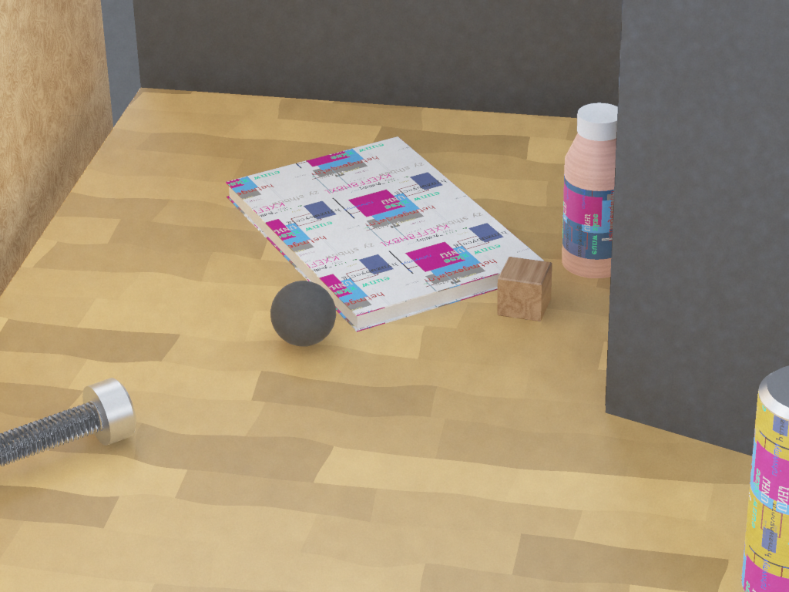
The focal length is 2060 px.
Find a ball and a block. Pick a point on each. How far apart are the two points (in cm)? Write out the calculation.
Ball: at (303, 313), depth ≈ 132.1 cm
Block: at (524, 288), depth ≈ 135.7 cm
Difference in the image plane ≈ 14.5 cm
Depth difference = 135.7 − 132.1 = 3.6 cm
Straight-line distance = √(difference in the image plane² + depth difference²) = √(14.5² + 3.6²) = 14.9 cm
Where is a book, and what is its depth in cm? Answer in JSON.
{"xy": [378, 231], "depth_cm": 144.7}
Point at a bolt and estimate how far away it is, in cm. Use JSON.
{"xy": [90, 418], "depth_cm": 124.2}
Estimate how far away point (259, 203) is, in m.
1.49
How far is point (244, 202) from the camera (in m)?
1.49
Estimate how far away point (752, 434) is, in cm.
122.9
